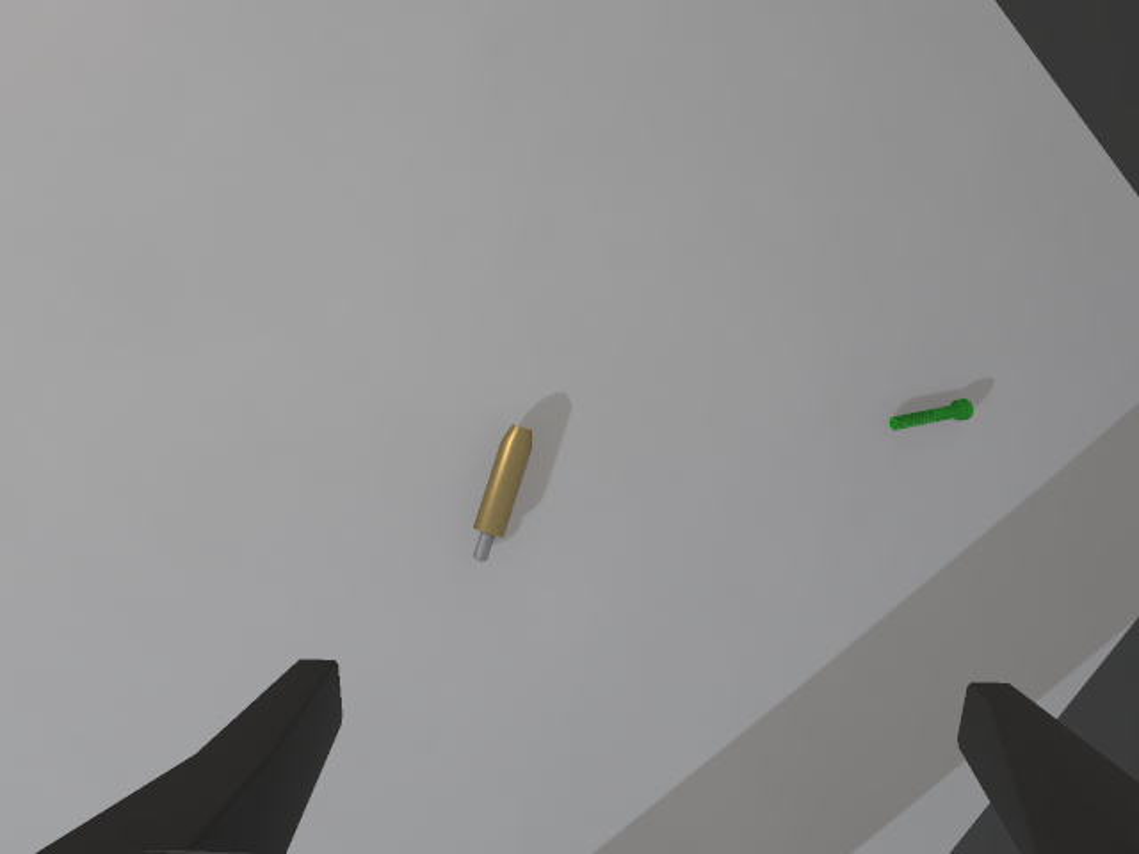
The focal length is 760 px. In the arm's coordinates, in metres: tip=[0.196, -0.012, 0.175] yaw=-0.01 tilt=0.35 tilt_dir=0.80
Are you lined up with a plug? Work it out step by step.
Plug: pixel (502, 488)
Where the gripper would land: (504, 524)
Error right in the picture: about -0.002 m
Error up in the picture: about 0.014 m
Picture right, in the arm's axes = (cos(yaw), sin(yaw)) = (cos(-0.01), sin(-0.01)) = (1.000, -0.010)
Picture up, in the arm's axes = (-sin(yaw), cos(yaw)) = (0.010, 1.000)
Move = error right * picture right + error up * picture up = -0.002 * (1.000, -0.010) + 0.014 * (0.010, 1.000) = (-0.002, 0.014) m
Goal = tip + move = (0.196, -0.012) + (-0.002, 0.014) = (0.194, 0.002) m
Length of the move = sqrt((-0.002)^2 + 0.014^2) = 0.014 m
Lined up (within 0.02 m)? 0.014 < 0.02, so yes
